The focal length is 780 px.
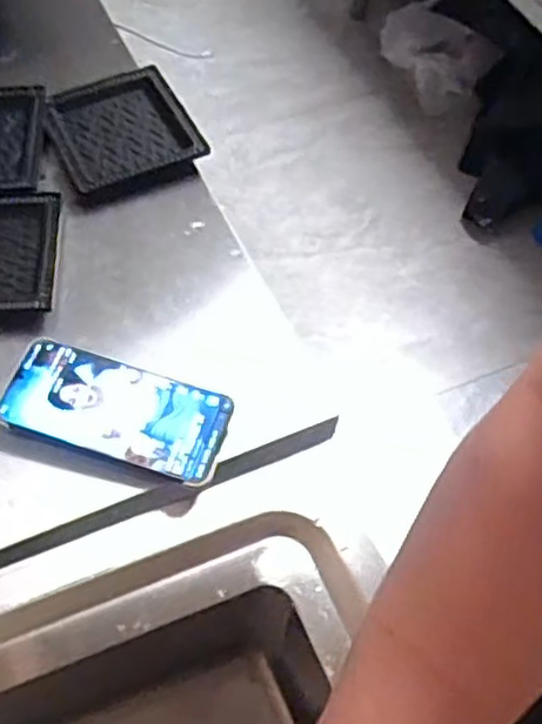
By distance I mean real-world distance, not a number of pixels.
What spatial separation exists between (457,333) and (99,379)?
1.369 meters

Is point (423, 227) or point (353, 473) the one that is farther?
point (423, 227)

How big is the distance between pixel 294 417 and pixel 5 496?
4.159 ft

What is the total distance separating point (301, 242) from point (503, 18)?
997 mm

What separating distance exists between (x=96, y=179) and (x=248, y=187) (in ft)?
4.631

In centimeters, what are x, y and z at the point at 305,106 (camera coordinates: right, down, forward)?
(9.9, -75.1, 233.9)

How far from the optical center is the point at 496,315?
1925mm

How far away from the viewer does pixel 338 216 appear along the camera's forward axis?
6.748 feet

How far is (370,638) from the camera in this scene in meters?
0.339

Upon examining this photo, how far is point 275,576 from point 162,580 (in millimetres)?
80

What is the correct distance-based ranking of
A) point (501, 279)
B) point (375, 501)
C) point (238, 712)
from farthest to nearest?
point (501, 279) > point (375, 501) > point (238, 712)

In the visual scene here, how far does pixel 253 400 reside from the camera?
1.788m

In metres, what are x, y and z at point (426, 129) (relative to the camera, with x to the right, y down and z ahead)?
(0.430, -0.645, 2.233)

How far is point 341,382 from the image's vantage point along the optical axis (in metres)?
1.833

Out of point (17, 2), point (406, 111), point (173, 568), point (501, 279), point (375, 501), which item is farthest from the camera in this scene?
point (406, 111)

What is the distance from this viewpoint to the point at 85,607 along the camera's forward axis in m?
0.531

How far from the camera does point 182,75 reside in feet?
7.766

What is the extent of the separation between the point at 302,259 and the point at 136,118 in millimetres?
1203

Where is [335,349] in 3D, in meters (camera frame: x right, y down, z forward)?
(0.149, -0.028, 1.832)

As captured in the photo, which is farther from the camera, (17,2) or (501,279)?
(501,279)

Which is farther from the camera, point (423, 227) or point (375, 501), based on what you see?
point (423, 227)

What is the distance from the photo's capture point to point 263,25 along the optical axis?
2.608 m

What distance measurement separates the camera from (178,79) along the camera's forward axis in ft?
7.703
